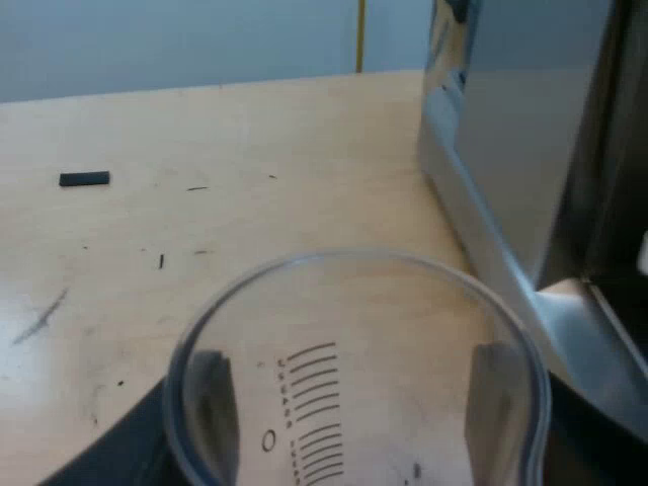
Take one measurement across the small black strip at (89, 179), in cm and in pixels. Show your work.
Actual span ≈ 3.2 cm
Edge pixels: (58, 181), (110, 178)
Span in the image = √((110 − 58)² + (181 − 178)²) = 52 px
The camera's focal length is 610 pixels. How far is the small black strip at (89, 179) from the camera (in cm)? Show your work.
Depth = focal length × actual span ÷ span in the image = 610 × 3.2 ÷ 52 = 37.5 cm
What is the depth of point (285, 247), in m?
0.35
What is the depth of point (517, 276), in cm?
26.8
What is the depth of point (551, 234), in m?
0.24
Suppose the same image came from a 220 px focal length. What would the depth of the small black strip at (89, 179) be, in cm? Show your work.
Depth = focal length × actual span ÷ span in the image = 220 × 3.2 ÷ 52 = 13.5 cm
